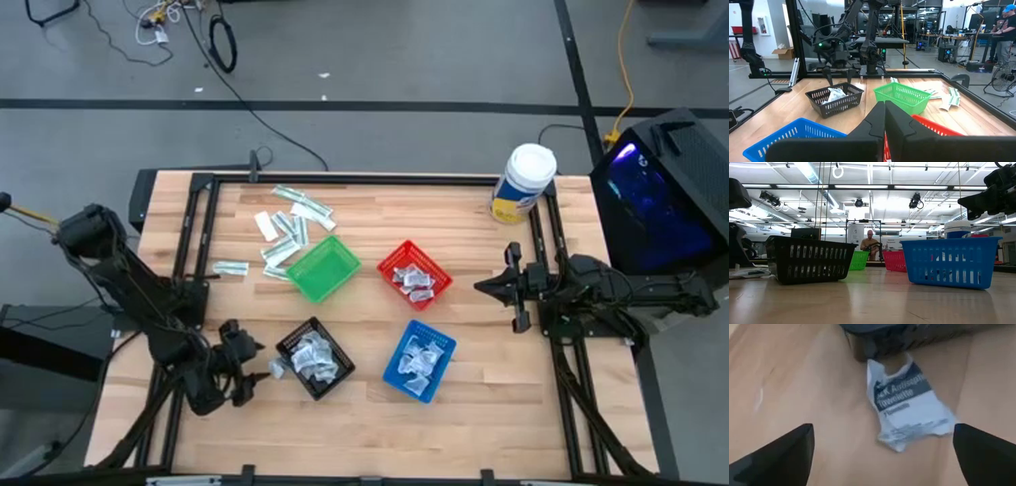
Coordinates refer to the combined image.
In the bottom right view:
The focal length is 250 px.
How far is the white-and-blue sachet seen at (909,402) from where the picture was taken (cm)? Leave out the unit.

13.5

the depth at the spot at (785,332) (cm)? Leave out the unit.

14.5

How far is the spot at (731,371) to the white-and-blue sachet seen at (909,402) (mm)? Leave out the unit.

98

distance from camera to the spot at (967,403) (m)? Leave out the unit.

0.146

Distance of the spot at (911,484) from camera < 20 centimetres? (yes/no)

yes

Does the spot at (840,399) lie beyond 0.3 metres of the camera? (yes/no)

no

